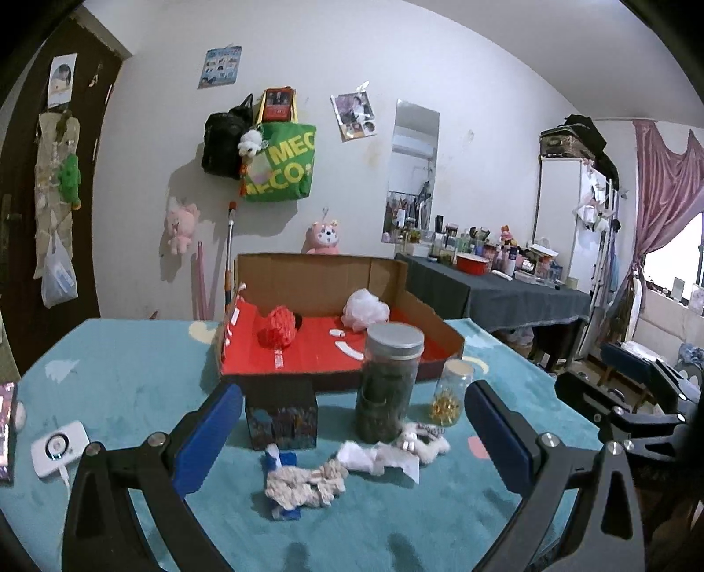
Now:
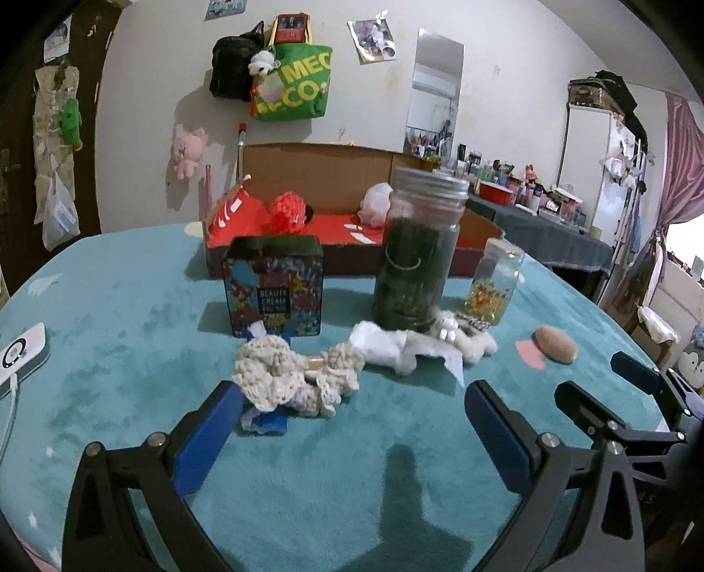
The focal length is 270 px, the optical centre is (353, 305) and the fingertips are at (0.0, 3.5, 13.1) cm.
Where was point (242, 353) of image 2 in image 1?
[271, 476]
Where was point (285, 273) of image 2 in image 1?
[291, 415]
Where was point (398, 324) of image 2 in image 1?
[373, 438]
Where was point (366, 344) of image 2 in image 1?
[349, 459]
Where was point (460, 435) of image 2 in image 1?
[415, 514]
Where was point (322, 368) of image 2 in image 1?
[320, 478]
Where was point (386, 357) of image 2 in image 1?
[363, 466]
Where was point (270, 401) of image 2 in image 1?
[292, 504]
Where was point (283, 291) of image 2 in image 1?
[289, 424]
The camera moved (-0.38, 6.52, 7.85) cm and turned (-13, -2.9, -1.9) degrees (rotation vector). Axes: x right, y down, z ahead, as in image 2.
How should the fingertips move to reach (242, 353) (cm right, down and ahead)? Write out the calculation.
In image 1: (271, 476)
Lens distortion: too large to triangulate
Estimated depth ≈ 12.1 cm
Right of the camera ≈ -5.3 cm
Down from the camera ≈ 2.3 cm
From the fingertips = (right, down, depth) - fingertips = (-5.3, 2.3, 12.1) - (0.0, 3.5, 13.1) = (-5.3, -1.2, -1.0) cm
Between the fingers? no
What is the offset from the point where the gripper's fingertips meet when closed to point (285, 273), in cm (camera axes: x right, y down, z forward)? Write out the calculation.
In image 1: (291, 415)
Lens distortion: too large to triangulate
Estimated depth ≈ 17.0 cm
Right of the camera = (x - centre x) * depth / focal length = (285 - 353) * 17.0 / 270 = -4.3 cm
Down from the camera = (y - centre y) * depth / focal length = (273 - 305) * 17.0 / 270 = -2.0 cm
From the fingertips = (right, down, depth) - fingertips = (-4.3, -2.0, 17.0) - (0.0, 3.5, 13.1) = (-4.3, -5.5, 3.9) cm
Between the fingers? no
